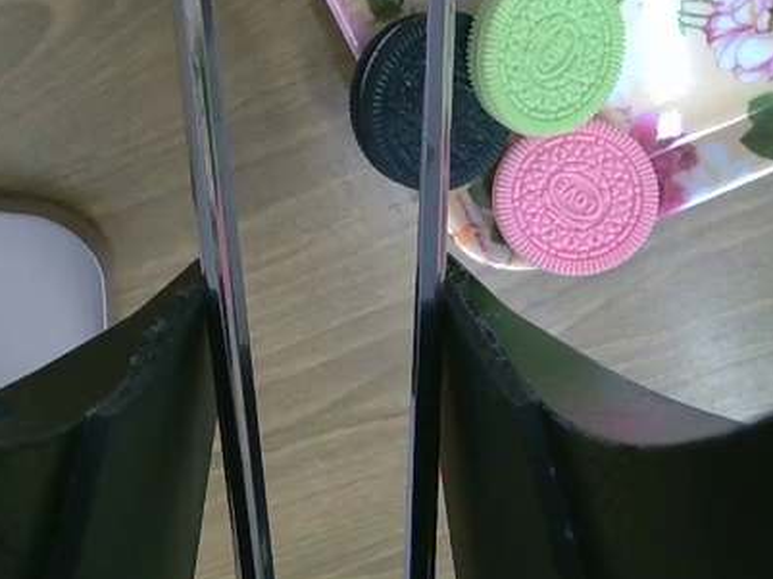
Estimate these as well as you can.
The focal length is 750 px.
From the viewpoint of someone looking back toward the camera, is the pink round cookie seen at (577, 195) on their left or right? Left.
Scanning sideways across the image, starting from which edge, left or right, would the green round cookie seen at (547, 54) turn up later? Left.
